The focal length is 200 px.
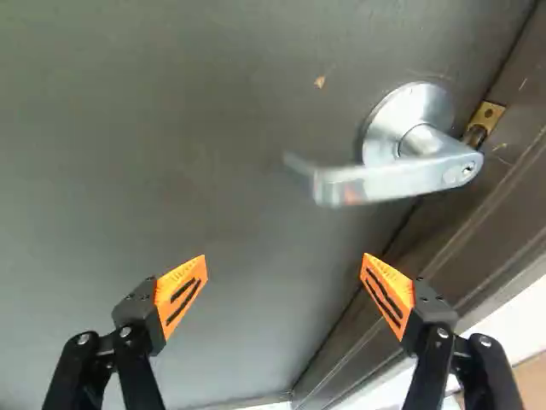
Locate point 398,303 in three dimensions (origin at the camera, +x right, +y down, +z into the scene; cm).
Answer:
(7.4, 5.5, 12.5)

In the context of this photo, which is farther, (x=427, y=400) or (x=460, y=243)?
(x=460, y=243)

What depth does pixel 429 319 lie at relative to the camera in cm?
10.9

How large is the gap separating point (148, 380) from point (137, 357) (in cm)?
1.4

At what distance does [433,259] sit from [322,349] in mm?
400

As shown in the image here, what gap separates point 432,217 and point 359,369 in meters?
0.312

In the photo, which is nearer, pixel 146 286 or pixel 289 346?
pixel 146 286

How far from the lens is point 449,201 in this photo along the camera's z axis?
21.2 cm

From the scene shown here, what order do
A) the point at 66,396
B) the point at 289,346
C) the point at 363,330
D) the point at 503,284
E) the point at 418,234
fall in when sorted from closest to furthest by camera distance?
the point at 66,396 → the point at 503,284 → the point at 418,234 → the point at 363,330 → the point at 289,346

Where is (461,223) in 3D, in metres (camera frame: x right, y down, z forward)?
(0.181, 0.009, 0.199)

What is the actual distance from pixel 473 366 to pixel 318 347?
0.461 meters

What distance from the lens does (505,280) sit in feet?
0.556

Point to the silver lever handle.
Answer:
(375, 178)

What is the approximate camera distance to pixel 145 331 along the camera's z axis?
0.108 m

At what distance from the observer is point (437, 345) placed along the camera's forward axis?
0.096 meters

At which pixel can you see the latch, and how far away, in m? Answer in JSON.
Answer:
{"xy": [478, 134], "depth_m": 0.185}

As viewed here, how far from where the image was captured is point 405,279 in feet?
0.450

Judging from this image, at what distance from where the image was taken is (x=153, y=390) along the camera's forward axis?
0.080 meters

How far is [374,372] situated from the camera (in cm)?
33.1
